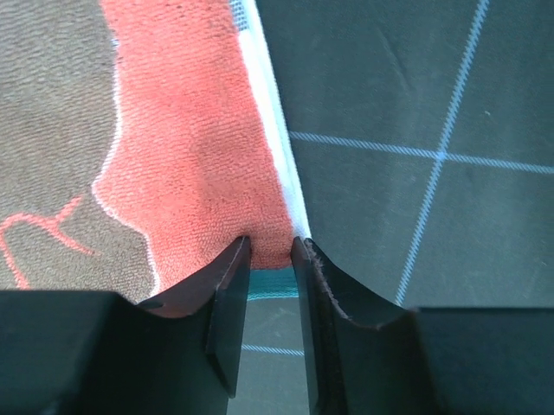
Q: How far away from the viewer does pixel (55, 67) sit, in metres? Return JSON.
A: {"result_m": 0.128}
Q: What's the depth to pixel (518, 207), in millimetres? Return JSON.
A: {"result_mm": 149}
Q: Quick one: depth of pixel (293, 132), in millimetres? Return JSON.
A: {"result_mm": 140}
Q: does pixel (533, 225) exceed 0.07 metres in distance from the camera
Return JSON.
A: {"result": true}
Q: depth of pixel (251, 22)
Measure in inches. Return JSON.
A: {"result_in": 4.9}
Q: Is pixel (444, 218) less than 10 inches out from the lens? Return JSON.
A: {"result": true}
